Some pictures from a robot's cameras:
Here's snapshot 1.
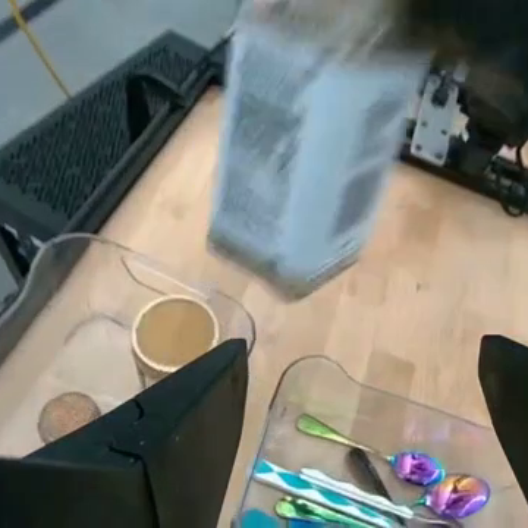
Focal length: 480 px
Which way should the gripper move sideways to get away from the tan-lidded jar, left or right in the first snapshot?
Right
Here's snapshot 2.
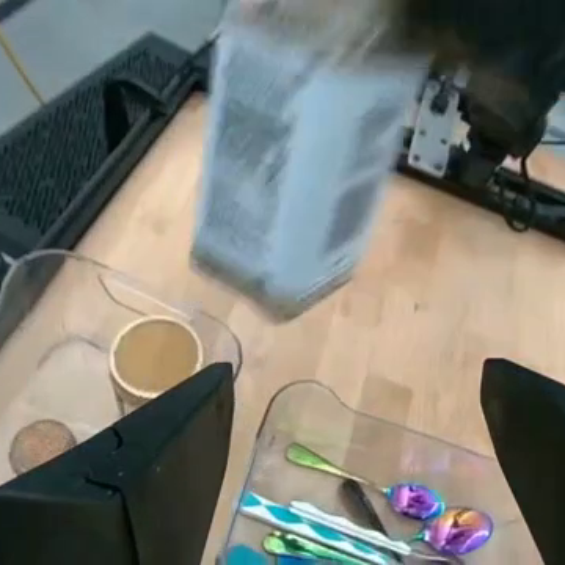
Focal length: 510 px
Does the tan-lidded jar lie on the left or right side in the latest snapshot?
Left
